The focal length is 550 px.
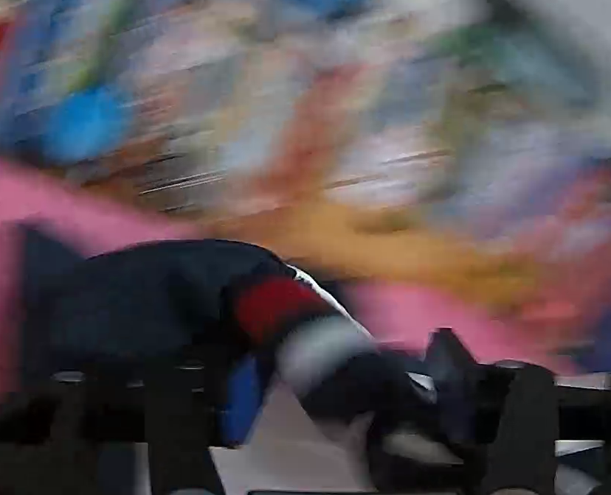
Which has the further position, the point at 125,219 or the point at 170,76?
the point at 170,76

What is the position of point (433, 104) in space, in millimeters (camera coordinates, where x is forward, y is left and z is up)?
(654, -157, 176)

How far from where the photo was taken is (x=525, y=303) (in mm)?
754

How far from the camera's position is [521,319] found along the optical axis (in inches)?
28.60

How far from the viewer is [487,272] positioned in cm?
78.8

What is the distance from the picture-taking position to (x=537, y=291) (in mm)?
815

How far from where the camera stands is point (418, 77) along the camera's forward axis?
674 mm

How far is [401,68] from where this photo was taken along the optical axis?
0.659 metres

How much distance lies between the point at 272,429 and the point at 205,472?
0.246 meters

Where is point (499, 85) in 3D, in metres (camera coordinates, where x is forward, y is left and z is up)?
(0.723, -0.271, 0.228)

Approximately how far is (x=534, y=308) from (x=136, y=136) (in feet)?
1.914

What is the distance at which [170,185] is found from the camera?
1.816ft

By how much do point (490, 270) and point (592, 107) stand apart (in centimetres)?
30.7

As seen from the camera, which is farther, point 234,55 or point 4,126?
point 234,55

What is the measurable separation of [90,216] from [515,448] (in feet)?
1.292

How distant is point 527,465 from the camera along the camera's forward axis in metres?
0.067

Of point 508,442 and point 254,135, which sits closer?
point 508,442
